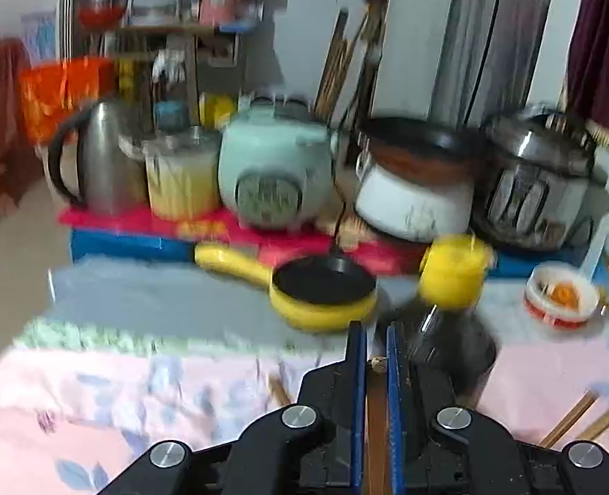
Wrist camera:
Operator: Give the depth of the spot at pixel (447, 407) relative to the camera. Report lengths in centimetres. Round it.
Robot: 8 cm
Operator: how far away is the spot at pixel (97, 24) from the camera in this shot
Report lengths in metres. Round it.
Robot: 1.50 m
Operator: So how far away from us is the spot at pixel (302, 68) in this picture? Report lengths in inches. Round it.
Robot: 83 in
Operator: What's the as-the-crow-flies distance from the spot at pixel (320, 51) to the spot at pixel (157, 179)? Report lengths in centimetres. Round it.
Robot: 160 cm
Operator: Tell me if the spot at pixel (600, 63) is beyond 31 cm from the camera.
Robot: Yes
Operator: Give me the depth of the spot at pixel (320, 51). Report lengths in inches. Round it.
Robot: 81 in
